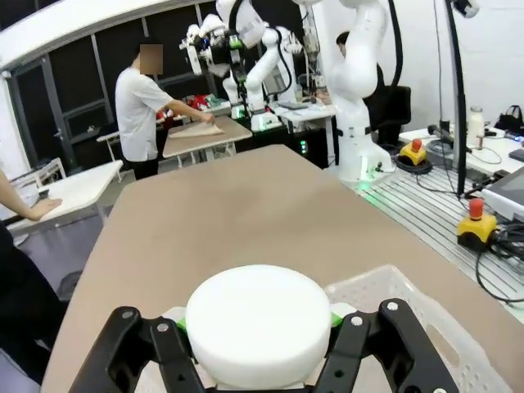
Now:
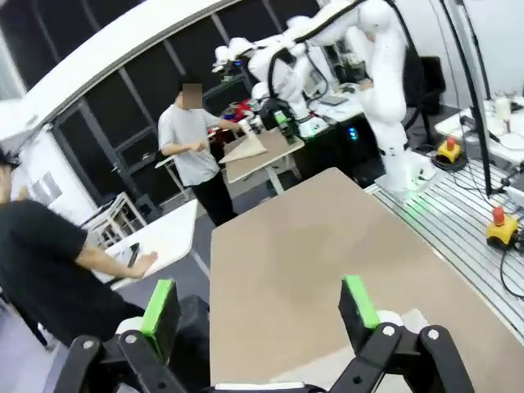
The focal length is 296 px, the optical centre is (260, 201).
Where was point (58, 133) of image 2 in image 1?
[14, 84]
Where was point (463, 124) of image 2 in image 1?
[431, 133]
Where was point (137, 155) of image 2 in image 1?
[84, 126]
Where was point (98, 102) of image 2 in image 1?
[61, 64]
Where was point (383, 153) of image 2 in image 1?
[341, 134]
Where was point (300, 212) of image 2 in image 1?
[232, 175]
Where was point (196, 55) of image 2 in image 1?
[169, 39]
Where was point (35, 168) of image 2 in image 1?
out of view
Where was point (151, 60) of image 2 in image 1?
[125, 33]
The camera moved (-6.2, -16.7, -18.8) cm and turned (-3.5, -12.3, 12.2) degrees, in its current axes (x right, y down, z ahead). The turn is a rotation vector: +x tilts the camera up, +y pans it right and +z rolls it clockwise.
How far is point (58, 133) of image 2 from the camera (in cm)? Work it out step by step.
Match in image 1: (14, 84)
Lens distortion: too large to triangulate
Depth by eye ≈ 482.2 cm
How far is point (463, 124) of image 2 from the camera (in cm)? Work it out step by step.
Match in image 1: (431, 133)
Lens distortion: too large to triangulate
Depth by eye ≈ 107.8 cm
